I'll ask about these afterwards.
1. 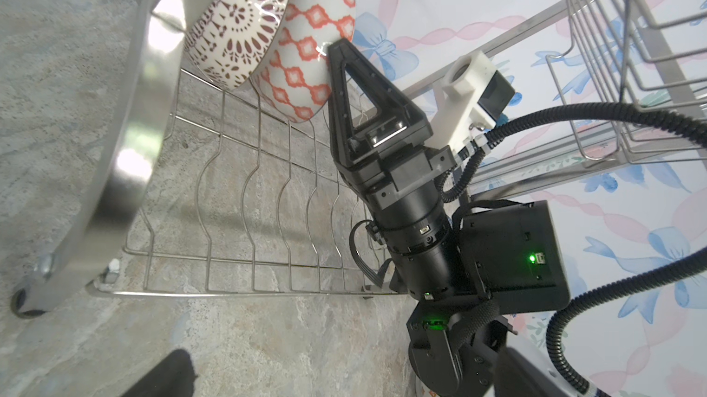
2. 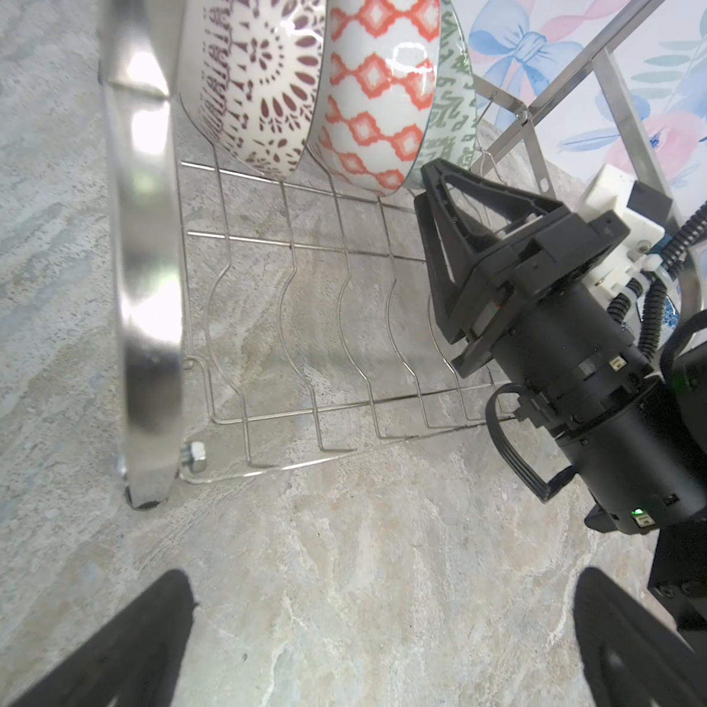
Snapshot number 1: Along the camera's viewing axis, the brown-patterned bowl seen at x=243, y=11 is 180 mm out.
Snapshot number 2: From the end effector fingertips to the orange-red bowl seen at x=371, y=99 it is 188 mm.
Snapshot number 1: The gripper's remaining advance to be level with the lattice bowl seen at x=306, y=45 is 172 mm.
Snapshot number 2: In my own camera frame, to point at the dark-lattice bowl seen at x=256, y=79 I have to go up.
